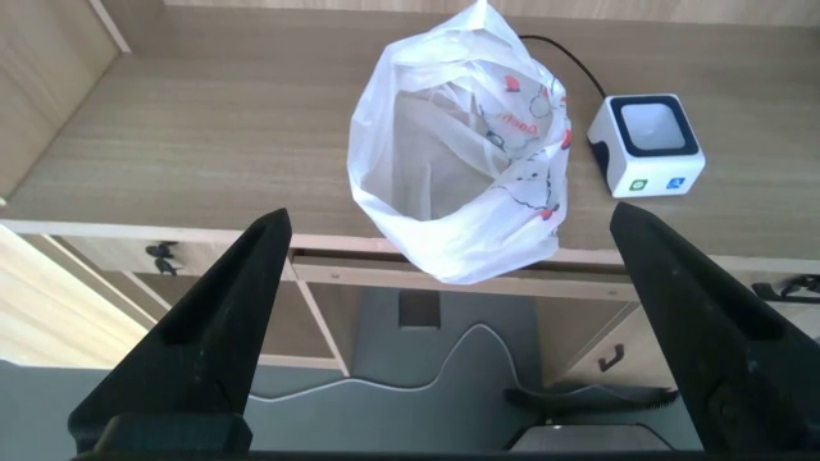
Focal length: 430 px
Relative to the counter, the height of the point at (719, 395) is 30.9 cm.
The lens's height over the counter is 39.5 cm.
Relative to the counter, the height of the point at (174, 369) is 31.8 cm.
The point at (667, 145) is 5.6 cm above the counter.
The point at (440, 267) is 5.6 cm above the counter.
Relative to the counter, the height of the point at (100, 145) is 0.0 cm.
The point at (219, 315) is 31.2 cm above the counter.
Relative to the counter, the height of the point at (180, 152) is 0.0 cm.
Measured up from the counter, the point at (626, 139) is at 5.9 cm.
